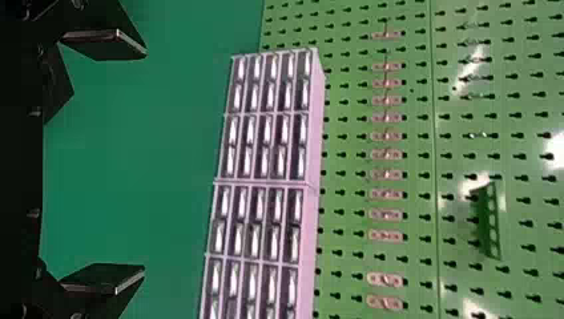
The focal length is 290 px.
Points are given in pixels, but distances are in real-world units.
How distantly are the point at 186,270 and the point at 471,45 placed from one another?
86.2 cm

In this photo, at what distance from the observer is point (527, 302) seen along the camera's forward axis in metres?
0.575

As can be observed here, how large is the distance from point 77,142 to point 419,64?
0.772 m

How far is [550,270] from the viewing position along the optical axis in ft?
1.895

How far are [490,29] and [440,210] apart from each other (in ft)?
1.577

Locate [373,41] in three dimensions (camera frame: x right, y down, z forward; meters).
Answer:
(0.253, -0.339, 0.805)

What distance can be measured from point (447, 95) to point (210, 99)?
58.0 centimetres

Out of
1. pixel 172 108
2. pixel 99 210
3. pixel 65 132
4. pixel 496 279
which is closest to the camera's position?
pixel 65 132

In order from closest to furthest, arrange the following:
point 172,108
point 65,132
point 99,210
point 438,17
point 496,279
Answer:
point 65,132 < point 99,210 < point 172,108 < point 496,279 < point 438,17

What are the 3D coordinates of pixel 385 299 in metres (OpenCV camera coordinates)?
(0.230, 0.312, 0.645)

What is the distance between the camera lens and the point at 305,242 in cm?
60.9

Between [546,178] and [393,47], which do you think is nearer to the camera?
[546,178]

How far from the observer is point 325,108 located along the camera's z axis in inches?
31.49

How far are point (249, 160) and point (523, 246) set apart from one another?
62.1cm

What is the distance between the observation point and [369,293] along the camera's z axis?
0.660m

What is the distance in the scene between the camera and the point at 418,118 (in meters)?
0.722

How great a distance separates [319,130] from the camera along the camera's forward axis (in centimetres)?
74.5

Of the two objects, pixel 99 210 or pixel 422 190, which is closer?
pixel 99 210

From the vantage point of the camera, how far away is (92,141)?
37.4cm

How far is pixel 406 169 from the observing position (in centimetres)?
70.2

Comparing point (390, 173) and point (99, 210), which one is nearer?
point (99, 210)

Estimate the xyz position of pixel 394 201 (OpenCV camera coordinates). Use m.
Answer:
(0.268, 0.095, 0.692)

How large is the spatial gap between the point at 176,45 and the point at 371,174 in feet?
1.725
